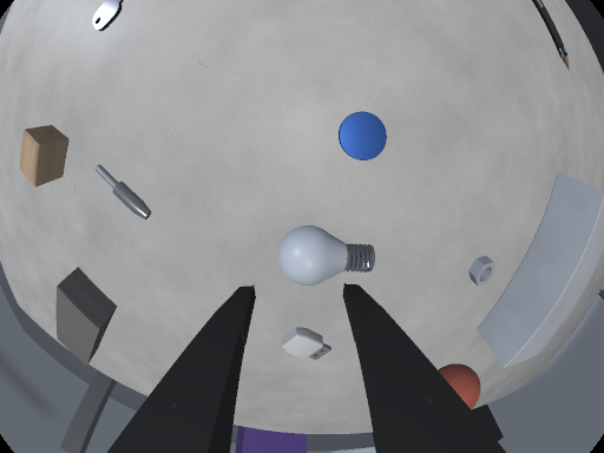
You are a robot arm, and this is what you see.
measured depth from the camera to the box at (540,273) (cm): 10
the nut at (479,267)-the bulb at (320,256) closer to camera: bulb
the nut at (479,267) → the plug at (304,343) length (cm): 11
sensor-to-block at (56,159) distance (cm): 7
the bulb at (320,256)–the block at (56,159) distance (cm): 15
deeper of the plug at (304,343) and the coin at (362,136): plug
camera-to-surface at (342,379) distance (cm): 15
